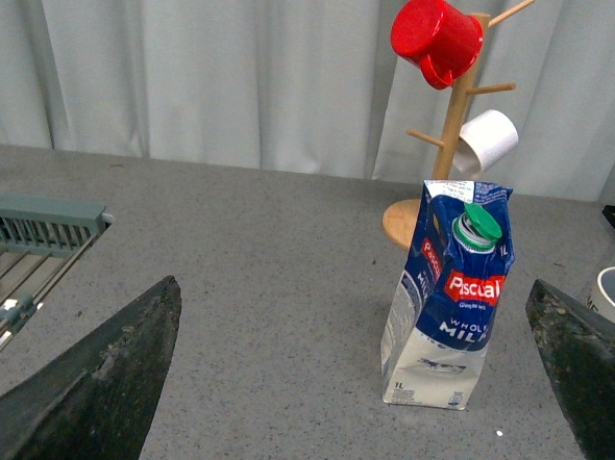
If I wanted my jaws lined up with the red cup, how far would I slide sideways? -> The left/right gap between the gripper fingers and the red cup measures 115 mm to the right.
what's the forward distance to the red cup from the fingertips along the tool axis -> Depth-wise, along the approach, the red cup lies in front of the fingers by 353 mm.
